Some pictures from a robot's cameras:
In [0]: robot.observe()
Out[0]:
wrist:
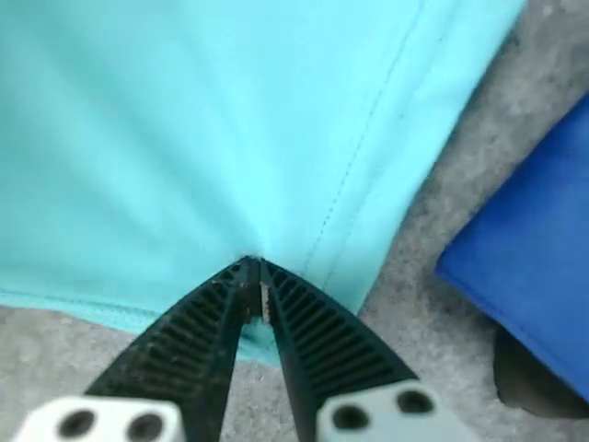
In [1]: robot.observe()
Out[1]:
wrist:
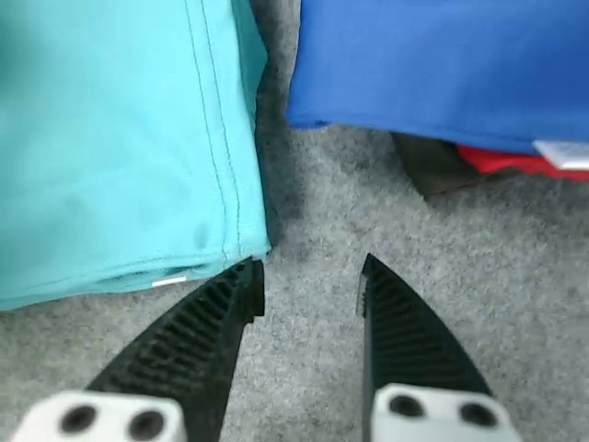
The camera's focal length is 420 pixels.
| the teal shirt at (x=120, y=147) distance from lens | 0.189 metres |
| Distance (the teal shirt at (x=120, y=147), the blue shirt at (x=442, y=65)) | 0.138 metres |
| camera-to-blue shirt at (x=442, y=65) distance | 0.130 metres |
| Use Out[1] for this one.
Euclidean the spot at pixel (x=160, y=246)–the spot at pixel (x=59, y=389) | 0.092 metres |
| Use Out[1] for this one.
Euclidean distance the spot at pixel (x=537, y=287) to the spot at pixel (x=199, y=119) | 0.172 metres |
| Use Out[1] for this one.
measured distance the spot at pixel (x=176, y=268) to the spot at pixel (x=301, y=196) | 0.065 metres |
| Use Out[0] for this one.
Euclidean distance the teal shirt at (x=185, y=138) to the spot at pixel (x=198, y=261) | 0.039 metres |
